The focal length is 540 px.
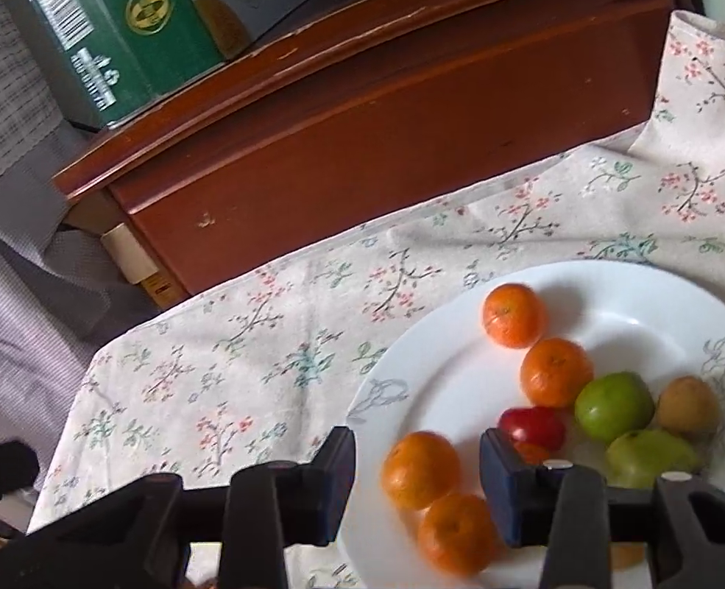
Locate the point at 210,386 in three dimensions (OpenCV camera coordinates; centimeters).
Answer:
(-10.9, 6.5, 37.9)

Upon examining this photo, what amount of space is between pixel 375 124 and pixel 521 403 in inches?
8.16

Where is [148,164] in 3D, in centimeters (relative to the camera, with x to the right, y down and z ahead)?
(-15.9, -9.6, 37.7)

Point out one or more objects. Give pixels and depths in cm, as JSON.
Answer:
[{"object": "mandarin", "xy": [422, 469], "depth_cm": 21.5}, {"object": "red cherry tomato", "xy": [532, 426], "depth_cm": 21.5}, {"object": "brownish fruit", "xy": [687, 404], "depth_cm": 17.9}]

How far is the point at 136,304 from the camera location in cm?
64.5

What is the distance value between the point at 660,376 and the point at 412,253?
0.599 ft

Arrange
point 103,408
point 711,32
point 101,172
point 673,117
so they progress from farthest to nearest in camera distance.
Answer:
point 103,408
point 101,172
point 673,117
point 711,32

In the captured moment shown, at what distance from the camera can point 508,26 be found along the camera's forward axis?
0.989 ft

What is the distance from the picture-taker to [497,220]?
1.181 feet

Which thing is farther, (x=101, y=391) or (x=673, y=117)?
(x=101, y=391)

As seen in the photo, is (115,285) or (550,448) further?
(115,285)

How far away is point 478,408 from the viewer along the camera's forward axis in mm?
255

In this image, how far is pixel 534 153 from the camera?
360 millimetres

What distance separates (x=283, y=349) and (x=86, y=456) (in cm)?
19.5

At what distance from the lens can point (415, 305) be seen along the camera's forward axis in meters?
0.34

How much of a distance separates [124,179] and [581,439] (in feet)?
1.17

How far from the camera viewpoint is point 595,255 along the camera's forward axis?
0.28 m

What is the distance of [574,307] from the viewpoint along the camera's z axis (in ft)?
0.87
